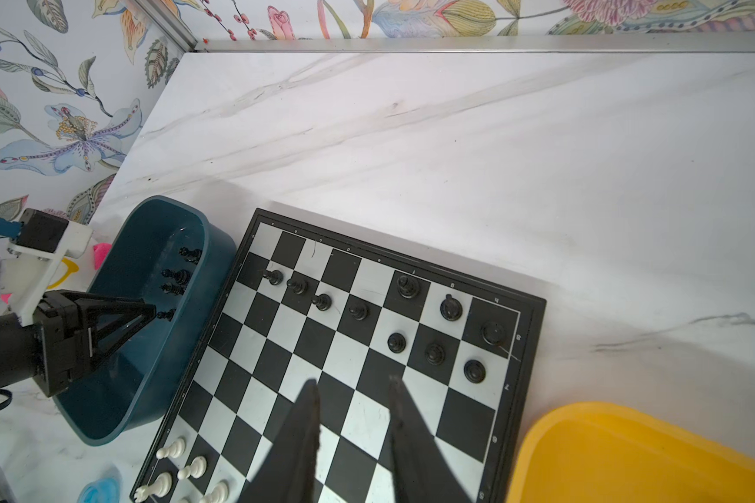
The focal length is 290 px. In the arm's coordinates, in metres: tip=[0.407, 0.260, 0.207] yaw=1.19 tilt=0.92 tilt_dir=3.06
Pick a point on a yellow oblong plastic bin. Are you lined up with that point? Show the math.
Yellow oblong plastic bin: at (597, 453)
Where the gripper would land, going straight down: (421, 373)
Gap right in the image ≈ 0.114 m
Gap up in the image ≈ -0.047 m
Image right, in the arm's axes = (cos(yaw), sin(yaw)) = (cos(1.19), sin(1.19)) = (0.372, 0.928)
Image up, in the arm's axes = (-sin(yaw), cos(yaw)) = (-0.928, 0.372)
Move = gap right * image right + gap up * image up = 0.114 * (0.372, 0.928) + (-0.047) * (-0.928, 0.372) = (0.086, 0.088) m
New position = tip + move = (0.407, 0.260) + (0.086, 0.088) = (0.493, 0.348) m
Length of the move = sqrt(0.086^2 + 0.088^2) = 0.123 m
Lined up (within 0.02 m)? 0.123 >= 0.02, so no
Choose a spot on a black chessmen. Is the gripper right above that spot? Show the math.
Black chessmen: at (449, 308)
Where the gripper would land, going straight down: (421, 373)
Gap right in the image ≈ 0.030 m
Gap up in the image ≈ 0.043 m
Image right, in the arm's axes = (cos(yaw), sin(yaw)) = (cos(1.19), sin(1.19)) = (0.372, 0.928)
Image up, in the arm's axes = (-sin(yaw), cos(yaw)) = (-0.928, 0.372)
Move = gap right * image right + gap up * image up = 0.030 * (0.372, 0.928) + 0.043 * (-0.928, 0.372) = (-0.029, 0.044) m
New position = tip + move = (0.407, 0.260) + (-0.029, 0.044) = (0.378, 0.304) m
Length of the move = sqrt((-0.029)^2 + 0.044^2) = 0.053 m
Lined up (within 0.02 m)? 0.053 >= 0.02, so no
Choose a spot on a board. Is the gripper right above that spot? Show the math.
Board: at (272, 342)
Where the gripper would land, going straight down: (421, 373)
Gap right in the image ≈ -0.149 m
Gap up in the image ≈ 0.025 m
Image right, in the arm's axes = (cos(yaw), sin(yaw)) = (cos(1.19), sin(1.19)) = (0.372, 0.928)
Image up, in the arm's axes = (-sin(yaw), cos(yaw)) = (-0.928, 0.372)
Move = gap right * image right + gap up * image up = -0.149 * (0.372, 0.928) + 0.025 * (-0.928, 0.372) = (-0.079, -0.129) m
New position = tip + move = (0.407, 0.260) + (-0.079, -0.129) = (0.328, 0.131) m
Length of the move = sqrt((-0.079)^2 + (-0.129)^2) = 0.151 m
Lined up (within 0.02 m)? 0.151 >= 0.02, so no
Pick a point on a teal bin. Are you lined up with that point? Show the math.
Teal bin: at (116, 395)
Where the gripper would land, going straight down: (421, 373)
Gap right in the image ≈ -0.381 m
Gap up in the image ≈ -0.028 m
Image right, in the arm's axes = (cos(yaw), sin(yaw)) = (cos(1.19), sin(1.19)) = (0.372, 0.928)
Image up, in the arm's axes = (-sin(yaw), cos(yaw)) = (-0.928, 0.372)
Move = gap right * image right + gap up * image up = -0.381 * (0.372, 0.928) + (-0.028) * (-0.928, 0.372) = (-0.116, -0.364) m
New position = tip + move = (0.407, 0.260) + (-0.116, -0.364) = (0.291, -0.104) m
Length of the move = sqrt((-0.116)^2 + (-0.364)^2) = 0.382 m
Lined up (within 0.02 m)? 0.382 >= 0.02, so no
